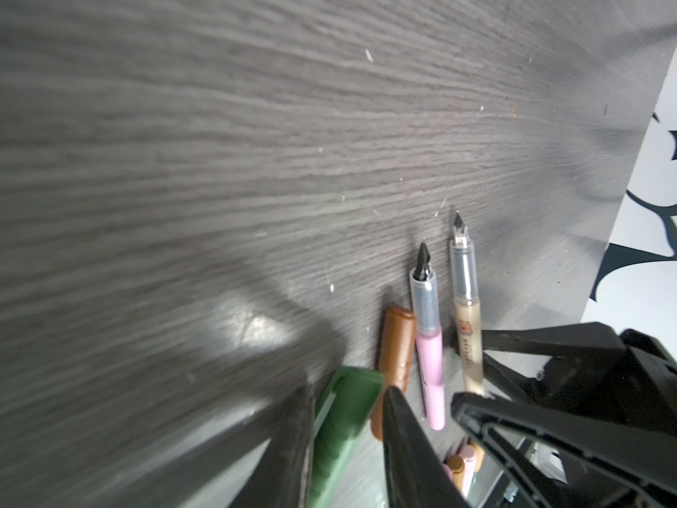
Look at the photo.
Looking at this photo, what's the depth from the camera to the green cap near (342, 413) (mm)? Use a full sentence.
From the viewpoint of this photo, the green cap near (342, 413) is 94 millimeters away.
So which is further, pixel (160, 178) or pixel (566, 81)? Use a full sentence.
Measured from the camera, the farther of pixel (160, 178) and pixel (566, 81) is pixel (566, 81).
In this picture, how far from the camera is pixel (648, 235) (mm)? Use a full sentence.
Pixel (648, 235) is at a depth of 479 millimeters.
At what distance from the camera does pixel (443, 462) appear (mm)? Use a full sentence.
Relative to the camera, pixel (443, 462) sits at a depth of 223 millimeters.
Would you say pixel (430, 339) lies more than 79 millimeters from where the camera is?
yes
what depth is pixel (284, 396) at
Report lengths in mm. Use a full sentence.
The distance from the camera to pixel (284, 396) is 94 millimeters.
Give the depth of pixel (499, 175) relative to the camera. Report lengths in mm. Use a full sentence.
Looking through the camera, pixel (499, 175) is about 143 millimeters away.
